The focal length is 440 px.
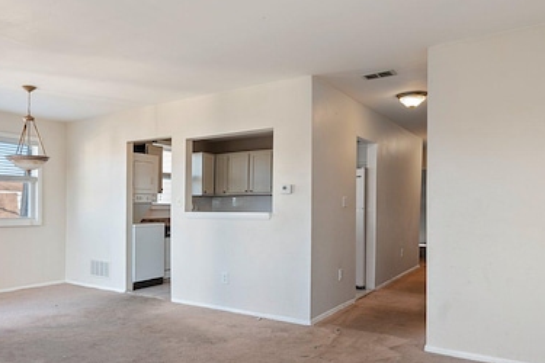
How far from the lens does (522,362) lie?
133 inches

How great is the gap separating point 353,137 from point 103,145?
11.3ft

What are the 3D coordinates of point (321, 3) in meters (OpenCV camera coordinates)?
(0.30, -1.14, 2.99)

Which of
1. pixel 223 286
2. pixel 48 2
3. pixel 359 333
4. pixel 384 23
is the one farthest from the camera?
pixel 223 286

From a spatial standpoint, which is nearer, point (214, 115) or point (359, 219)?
point (214, 115)

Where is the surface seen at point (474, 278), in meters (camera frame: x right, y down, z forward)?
(1.54, 0.76, 3.60)

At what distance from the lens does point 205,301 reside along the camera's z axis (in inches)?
199

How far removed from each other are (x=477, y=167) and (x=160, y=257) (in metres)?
4.43

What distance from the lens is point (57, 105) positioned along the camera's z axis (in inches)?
214

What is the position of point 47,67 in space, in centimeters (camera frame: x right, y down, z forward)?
(-214, -108, 398)

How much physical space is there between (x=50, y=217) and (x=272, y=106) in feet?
12.8

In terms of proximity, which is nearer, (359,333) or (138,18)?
(138,18)

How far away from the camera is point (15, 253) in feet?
18.8

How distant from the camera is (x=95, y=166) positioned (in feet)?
20.3

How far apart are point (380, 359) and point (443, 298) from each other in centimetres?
73

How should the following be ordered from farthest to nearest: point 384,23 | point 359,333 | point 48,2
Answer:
1. point 359,333
2. point 384,23
3. point 48,2

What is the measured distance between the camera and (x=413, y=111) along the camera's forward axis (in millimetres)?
6372

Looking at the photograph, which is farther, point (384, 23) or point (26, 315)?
point (26, 315)

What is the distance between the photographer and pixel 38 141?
6.12 metres

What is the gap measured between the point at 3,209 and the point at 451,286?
5.58 m

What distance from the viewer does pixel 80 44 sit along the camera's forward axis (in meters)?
3.46

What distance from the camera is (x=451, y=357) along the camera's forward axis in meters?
3.56

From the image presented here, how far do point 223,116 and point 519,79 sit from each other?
9.21 ft
